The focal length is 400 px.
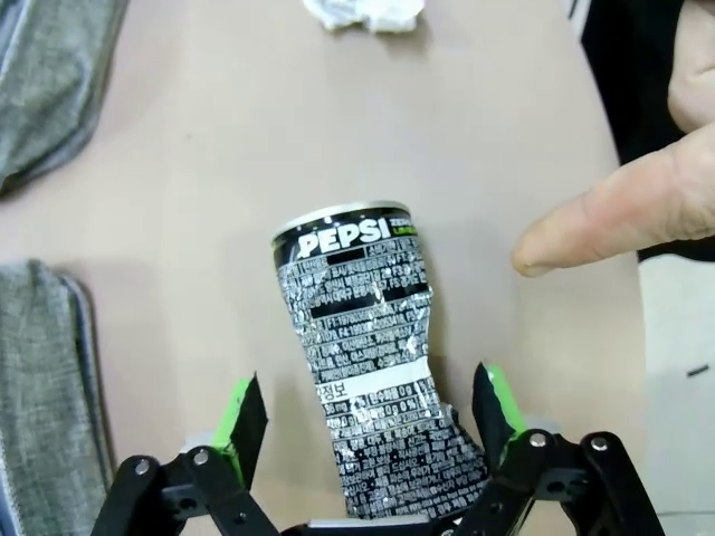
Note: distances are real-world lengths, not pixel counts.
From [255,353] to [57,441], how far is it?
0.380 ft

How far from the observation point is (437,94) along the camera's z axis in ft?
0.561

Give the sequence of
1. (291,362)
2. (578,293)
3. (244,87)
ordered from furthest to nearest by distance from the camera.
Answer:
1. (244,87)
2. (291,362)
3. (578,293)

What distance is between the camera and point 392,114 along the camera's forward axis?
0.174 meters

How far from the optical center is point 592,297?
14.9 cm

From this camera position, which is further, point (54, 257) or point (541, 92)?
point (54, 257)

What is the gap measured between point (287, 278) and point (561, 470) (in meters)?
0.094

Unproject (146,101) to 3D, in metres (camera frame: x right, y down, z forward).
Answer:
(-0.124, -0.104, 0.206)

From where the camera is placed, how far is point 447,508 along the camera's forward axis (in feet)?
0.348

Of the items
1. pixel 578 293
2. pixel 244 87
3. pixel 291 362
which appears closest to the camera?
pixel 578 293

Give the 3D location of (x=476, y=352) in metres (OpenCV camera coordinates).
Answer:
(0.048, 0.030, 0.156)

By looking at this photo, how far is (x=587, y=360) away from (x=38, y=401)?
0.248m

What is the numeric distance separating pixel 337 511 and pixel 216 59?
240 mm

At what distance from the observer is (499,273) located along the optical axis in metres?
0.158

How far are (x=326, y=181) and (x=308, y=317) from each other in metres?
0.078

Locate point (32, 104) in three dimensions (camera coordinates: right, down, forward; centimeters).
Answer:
(-18.2, -9.7, 16.3)

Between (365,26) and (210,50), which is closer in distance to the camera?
(365,26)

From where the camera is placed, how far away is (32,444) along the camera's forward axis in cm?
13.5

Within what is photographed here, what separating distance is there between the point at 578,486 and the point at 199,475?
9.5cm

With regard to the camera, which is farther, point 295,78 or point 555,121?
point 295,78

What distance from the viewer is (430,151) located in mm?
169

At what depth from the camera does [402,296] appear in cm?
12.1

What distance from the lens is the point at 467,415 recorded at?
15.4 cm
